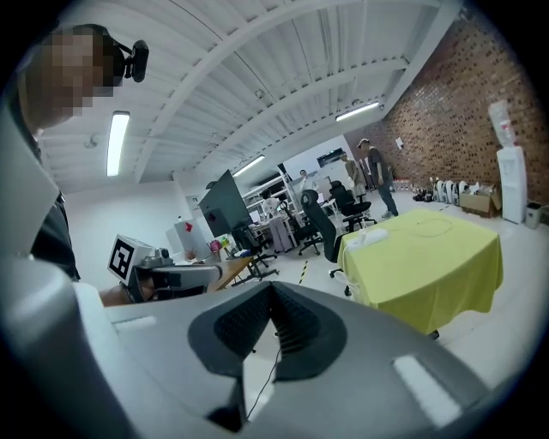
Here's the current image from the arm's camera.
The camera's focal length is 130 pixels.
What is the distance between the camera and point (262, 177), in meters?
around 4.540m
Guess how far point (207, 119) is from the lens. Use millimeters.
around 1743mm
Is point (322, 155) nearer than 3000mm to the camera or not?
no
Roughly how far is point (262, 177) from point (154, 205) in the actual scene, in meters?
around 3.395m
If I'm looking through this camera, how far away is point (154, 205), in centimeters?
around 220.3cm
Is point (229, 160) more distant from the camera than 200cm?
yes
